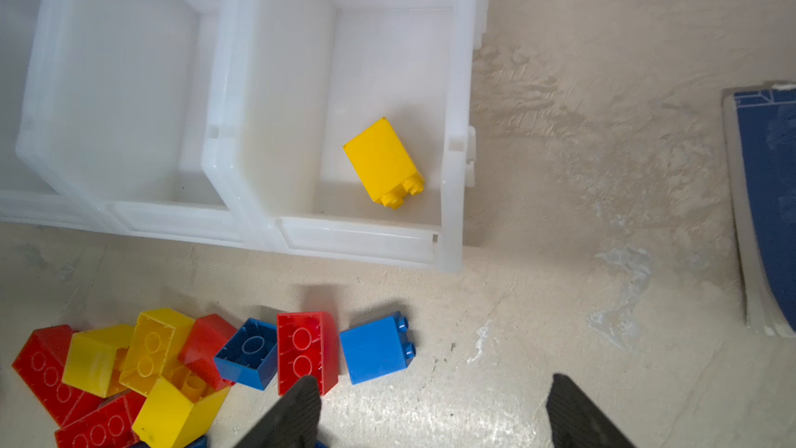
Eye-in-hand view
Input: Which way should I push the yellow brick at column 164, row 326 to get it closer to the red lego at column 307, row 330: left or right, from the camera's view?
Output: right
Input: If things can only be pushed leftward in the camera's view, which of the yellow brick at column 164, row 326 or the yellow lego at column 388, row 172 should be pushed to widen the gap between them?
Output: the yellow brick
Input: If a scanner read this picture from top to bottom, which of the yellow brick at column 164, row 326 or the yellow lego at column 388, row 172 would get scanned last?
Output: the yellow brick
